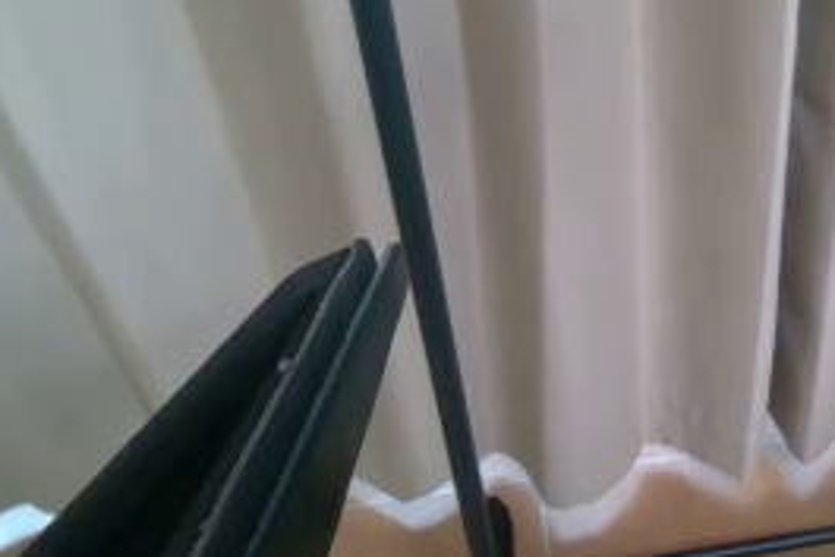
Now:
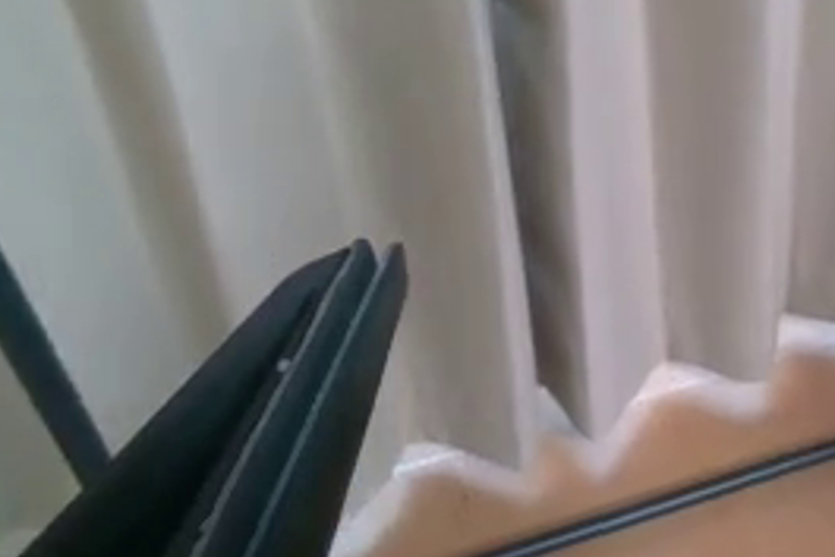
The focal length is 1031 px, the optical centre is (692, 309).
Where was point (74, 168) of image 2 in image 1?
[446, 199]
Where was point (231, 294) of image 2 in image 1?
[545, 310]
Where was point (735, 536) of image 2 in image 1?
out of view
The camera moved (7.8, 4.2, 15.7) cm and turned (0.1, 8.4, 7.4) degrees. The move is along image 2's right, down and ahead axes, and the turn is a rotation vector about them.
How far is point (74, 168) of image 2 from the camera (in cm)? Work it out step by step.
Same point in image 1: (446, 199)
Lens distortion: small
Without the rotation = (446, 199) rotated by (-0.1, -8.4, -7.4) degrees = (267, 240)
Shift in x = 267 − 74 = 193 px
Pixels from centre = 267 − 692 = -425 px
Depth = (focal length × move right − pixels from centre × move ahead) / shift = (1031 × 7.8 − (-425) × 15.7) / 193 = (8041.8 − (-6672.5)) / 193 = 14714.3 / 193 = 76.2 cm
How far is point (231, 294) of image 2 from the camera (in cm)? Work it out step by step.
Same point in image 1: (545, 310)
Lens distortion: small
Without the rotation = (545, 310) rotated by (-0.1, -8.4, -7.4) degrees = (388, 341)
Shift in x = 388 − 231 = 157 px
Pixels from centre = 388 − 692 = -304 px
Depth = (focal length × move right − pixels from centre × move ahead) / shift = (1031 × 7.8 − (-304) × 15.7) / 157 = (8041.8 − (-4772.8)) / 157 = 12814.6 / 157 = 81.6 cm
